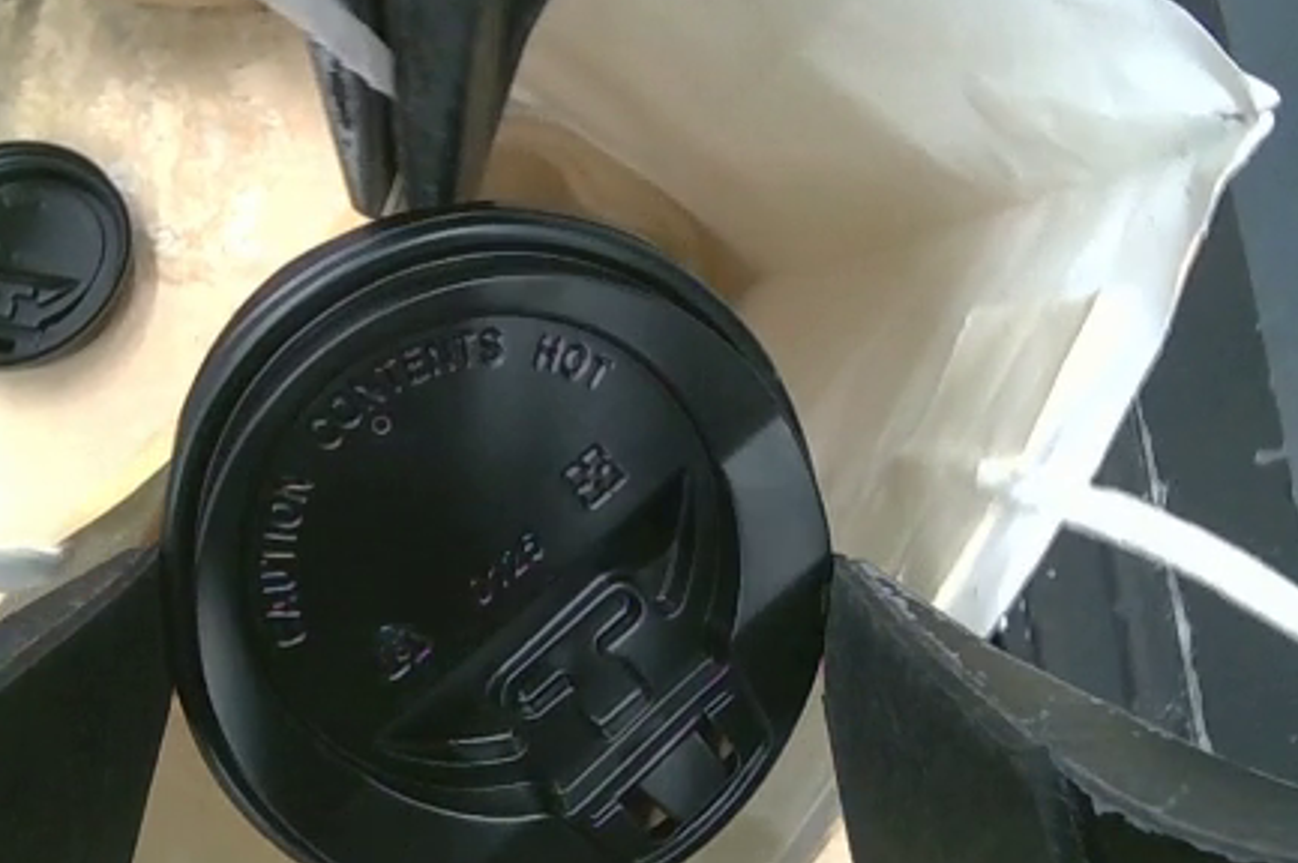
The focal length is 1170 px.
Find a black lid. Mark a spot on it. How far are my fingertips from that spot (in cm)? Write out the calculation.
Where the fingertips would meet: at (497, 586), depth ≈ 14.8 cm
Black lid: at (7, 256), depth ≈ 44.5 cm
Forward = object depth − fingertip depth = 44.5 − 14.8 = 29.7 cm
Right of the fingertips ≈ -20.4 cm
Down from the fingertips ≈ -7.7 cm
Total distance = √(forward² + right² + down²) = √(29.7² + (-20.4)² + (-7.7)²) = 36.8 cm
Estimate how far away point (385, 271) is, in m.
0.139
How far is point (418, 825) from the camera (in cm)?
13.9
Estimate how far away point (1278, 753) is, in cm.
39.4
